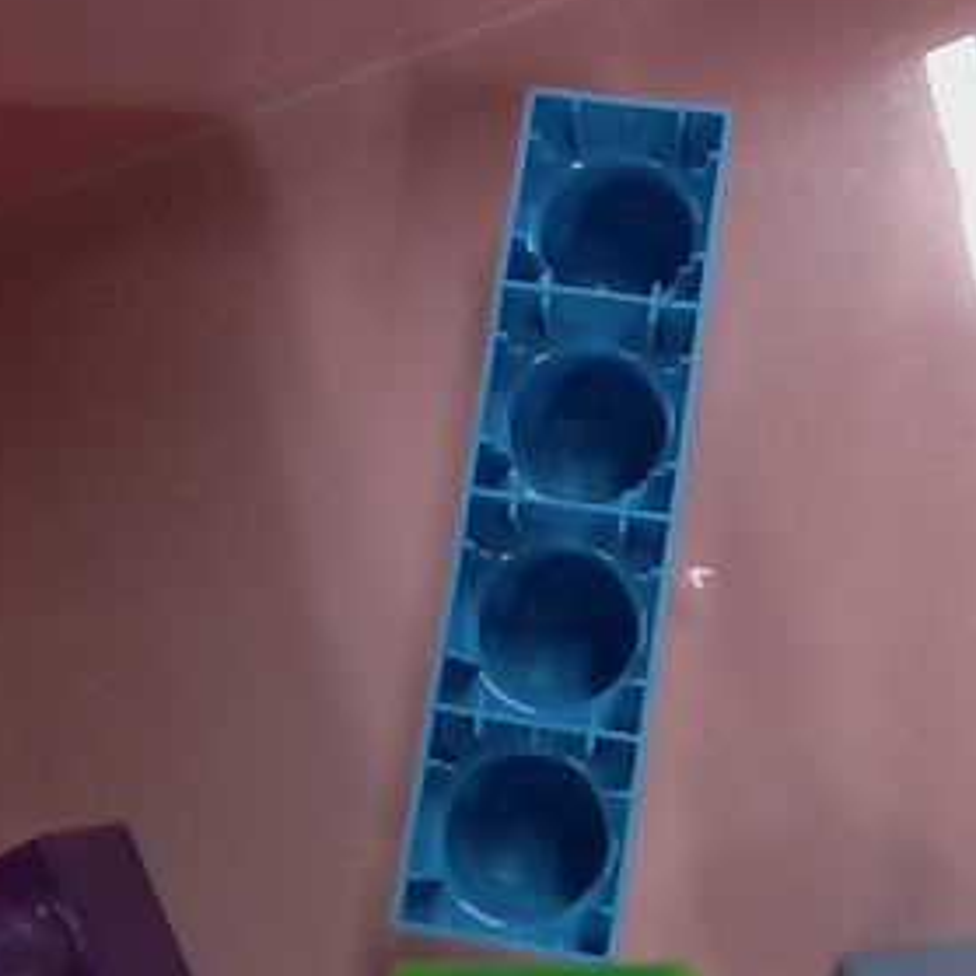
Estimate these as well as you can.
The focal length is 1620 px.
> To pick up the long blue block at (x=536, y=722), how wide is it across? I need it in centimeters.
3.2 centimetres
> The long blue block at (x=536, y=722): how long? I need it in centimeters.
12.9 centimetres
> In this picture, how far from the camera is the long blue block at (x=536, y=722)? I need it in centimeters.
23.9 centimetres
